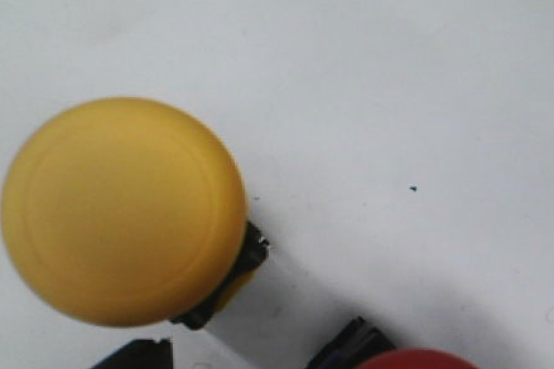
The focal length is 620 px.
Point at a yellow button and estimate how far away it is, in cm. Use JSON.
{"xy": [123, 200], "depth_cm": 10.3}
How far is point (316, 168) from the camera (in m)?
0.18
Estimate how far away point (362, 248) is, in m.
0.18
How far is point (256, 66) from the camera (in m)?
0.19
